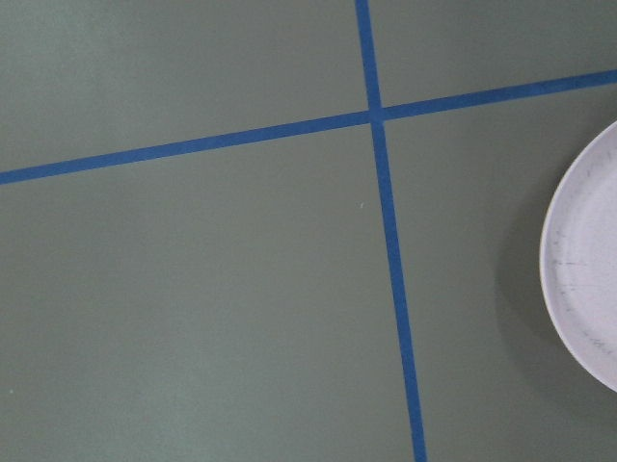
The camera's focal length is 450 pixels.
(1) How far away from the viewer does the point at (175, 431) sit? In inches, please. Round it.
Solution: 15 inches
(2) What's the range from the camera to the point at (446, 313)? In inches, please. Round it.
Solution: 14 inches
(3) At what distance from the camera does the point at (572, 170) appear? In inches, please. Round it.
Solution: 13 inches
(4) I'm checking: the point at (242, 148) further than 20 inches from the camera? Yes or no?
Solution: no
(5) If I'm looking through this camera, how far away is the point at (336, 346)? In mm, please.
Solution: 365 millimetres
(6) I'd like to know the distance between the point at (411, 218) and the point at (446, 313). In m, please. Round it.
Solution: 0.08 metres
